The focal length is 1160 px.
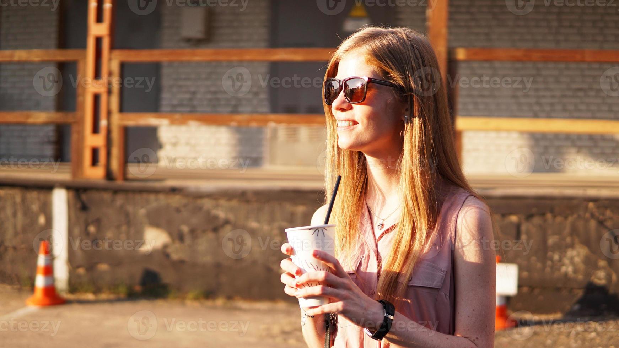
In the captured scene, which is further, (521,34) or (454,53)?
(521,34)

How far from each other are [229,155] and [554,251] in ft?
37.4

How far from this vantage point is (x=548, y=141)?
19.4 m

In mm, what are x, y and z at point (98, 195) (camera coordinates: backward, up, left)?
(-10477, -195, 1908)

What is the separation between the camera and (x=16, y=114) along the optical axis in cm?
1121

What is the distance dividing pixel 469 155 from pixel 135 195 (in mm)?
10150

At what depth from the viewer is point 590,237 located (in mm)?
9180

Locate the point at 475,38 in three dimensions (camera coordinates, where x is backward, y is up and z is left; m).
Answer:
(-19.36, 2.28, -2.79)

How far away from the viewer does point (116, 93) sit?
10648mm

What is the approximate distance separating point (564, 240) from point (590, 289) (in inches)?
17.9

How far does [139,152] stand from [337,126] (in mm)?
17463

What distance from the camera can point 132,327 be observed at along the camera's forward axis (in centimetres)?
906

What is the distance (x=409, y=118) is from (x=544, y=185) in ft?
27.6

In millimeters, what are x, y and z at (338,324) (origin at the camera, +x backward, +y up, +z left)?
(-3781, -493, -96)

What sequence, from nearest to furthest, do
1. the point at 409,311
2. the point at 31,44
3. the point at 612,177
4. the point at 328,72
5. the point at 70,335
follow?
the point at 409,311, the point at 328,72, the point at 70,335, the point at 612,177, the point at 31,44

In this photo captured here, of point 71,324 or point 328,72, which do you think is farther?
point 71,324

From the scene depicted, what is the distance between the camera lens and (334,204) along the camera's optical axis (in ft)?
13.6

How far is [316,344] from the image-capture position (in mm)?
3969

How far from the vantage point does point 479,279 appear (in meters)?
3.30

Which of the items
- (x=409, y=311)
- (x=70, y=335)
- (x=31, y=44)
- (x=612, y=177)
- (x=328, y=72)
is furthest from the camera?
(x=31, y=44)

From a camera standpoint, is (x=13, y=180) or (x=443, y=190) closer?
(x=443, y=190)

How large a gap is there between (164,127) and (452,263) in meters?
17.4

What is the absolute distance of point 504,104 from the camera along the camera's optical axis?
19609 mm
